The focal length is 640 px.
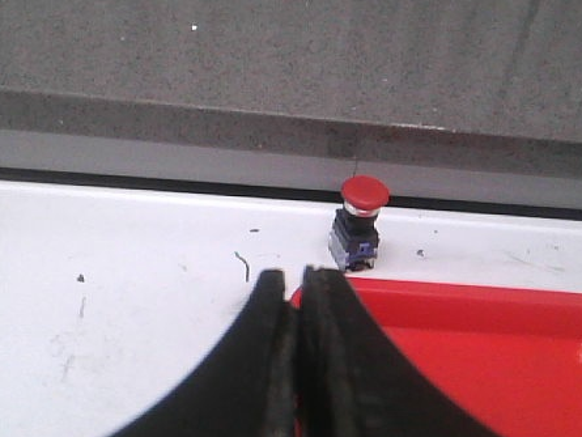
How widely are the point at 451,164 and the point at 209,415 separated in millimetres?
524

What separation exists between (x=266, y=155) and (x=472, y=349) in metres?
0.237

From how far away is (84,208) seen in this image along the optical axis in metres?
0.563

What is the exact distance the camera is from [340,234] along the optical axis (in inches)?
20.65

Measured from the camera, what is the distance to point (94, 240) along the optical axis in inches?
21.09

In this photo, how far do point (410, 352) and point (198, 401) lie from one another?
0.418 meters

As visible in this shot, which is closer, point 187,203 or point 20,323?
point 20,323

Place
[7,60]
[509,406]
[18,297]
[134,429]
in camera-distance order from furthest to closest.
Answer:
[7,60], [18,297], [509,406], [134,429]

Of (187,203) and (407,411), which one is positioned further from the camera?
(187,203)

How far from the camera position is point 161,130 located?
547mm

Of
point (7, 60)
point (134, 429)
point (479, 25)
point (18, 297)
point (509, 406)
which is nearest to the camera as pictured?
point (134, 429)

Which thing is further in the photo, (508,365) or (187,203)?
(187,203)

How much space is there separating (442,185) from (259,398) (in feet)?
1.793

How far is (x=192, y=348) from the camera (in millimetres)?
463

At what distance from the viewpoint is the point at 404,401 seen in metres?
0.077

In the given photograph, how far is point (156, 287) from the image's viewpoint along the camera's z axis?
504 millimetres

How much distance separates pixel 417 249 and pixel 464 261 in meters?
0.041

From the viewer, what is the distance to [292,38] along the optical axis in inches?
25.64

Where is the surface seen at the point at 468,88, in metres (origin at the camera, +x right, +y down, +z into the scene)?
(0.171, -0.125, 0.607)

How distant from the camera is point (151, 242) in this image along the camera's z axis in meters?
0.539

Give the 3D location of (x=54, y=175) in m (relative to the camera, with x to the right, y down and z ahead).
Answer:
(-0.216, -0.039, 0.592)

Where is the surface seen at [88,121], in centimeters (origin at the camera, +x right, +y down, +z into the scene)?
(-17.1, -8.2, 54.1)

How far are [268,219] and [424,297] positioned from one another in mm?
162
